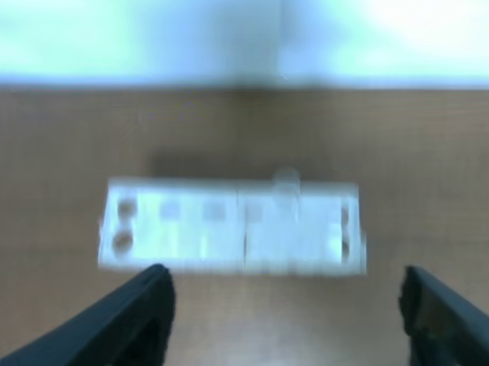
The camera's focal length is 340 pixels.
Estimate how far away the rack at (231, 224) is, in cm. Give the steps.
Actual span ≈ 17.7 cm
Opposite edges: (102, 218), (360, 223)
Apparent span = sqrt((360 - 102)^2 + (223 - 218)^2) = 258 px
Distance from the camera = focal length * actual span / apparent span = 340 * 17.7 / 258 = 23.3 cm
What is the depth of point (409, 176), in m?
0.340
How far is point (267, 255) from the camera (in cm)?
23.4
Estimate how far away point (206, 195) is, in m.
0.236
